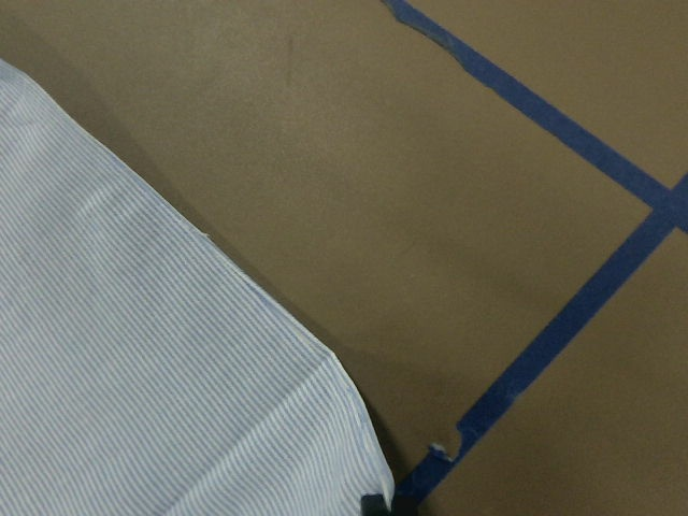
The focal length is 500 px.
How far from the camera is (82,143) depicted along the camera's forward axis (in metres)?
0.246

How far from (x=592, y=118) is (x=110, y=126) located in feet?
0.733

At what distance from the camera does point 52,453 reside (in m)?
0.218

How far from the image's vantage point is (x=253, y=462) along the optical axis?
19.8cm

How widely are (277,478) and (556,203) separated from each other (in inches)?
6.11

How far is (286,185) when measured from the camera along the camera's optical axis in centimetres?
22.3

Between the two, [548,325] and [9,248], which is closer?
[548,325]

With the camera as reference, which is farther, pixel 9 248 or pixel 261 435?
pixel 9 248

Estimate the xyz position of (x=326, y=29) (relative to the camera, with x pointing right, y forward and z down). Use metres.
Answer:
(-0.009, 0.235, -0.107)

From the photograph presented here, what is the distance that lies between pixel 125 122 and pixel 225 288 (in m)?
0.103

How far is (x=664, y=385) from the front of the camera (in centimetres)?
17.9

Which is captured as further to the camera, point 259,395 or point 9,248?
point 9,248

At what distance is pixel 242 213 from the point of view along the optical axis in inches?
8.84

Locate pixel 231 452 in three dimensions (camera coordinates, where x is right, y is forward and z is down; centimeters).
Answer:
(-4.6, 20.2, 8.0)

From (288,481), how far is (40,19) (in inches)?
10.75

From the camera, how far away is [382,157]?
217 mm

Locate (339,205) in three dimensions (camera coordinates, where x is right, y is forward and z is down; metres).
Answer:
(-0.003, 0.216, -0.022)

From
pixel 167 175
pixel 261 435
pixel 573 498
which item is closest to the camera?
pixel 573 498

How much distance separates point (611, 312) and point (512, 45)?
120 mm

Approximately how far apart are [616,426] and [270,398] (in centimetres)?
13.1

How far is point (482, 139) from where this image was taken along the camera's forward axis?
210 millimetres

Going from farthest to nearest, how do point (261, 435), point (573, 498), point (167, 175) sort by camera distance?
point (167, 175)
point (261, 435)
point (573, 498)

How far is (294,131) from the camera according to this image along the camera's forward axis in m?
0.228
